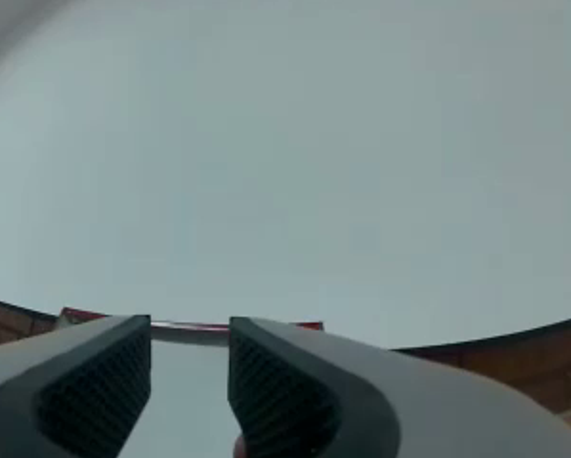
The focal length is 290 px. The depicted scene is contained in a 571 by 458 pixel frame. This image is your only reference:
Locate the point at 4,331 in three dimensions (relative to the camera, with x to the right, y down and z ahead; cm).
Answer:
(-71.7, 33.0, 54.8)

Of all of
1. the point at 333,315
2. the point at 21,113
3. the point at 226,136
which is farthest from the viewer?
the point at 21,113

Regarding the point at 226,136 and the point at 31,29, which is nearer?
the point at 226,136

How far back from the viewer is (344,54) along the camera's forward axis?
1.319ft

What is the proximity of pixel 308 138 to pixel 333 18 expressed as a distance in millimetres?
245

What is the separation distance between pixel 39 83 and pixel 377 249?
107.7cm

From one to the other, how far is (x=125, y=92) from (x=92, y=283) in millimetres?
403

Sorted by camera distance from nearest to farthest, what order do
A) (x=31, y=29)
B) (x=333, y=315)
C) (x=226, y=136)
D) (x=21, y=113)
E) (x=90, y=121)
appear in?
(x=333, y=315) → (x=226, y=136) → (x=90, y=121) → (x=21, y=113) → (x=31, y=29)

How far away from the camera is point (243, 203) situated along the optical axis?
1.246ft

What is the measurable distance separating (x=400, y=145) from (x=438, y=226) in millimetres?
105

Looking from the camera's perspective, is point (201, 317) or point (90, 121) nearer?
point (201, 317)

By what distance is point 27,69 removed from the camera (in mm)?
710

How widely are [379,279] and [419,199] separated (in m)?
0.100

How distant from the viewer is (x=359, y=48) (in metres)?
0.399

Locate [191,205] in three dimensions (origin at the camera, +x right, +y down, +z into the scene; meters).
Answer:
(-0.131, -0.031, 0.396)

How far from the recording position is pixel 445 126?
1.132 ft

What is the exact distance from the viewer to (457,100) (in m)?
0.349

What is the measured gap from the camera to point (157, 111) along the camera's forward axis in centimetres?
46.2

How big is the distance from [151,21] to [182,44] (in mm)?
191

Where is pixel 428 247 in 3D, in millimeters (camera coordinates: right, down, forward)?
(155, 23, 321)

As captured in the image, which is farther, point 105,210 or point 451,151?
point 105,210

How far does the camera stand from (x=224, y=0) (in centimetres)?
50.8

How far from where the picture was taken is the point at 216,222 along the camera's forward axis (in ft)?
1.249
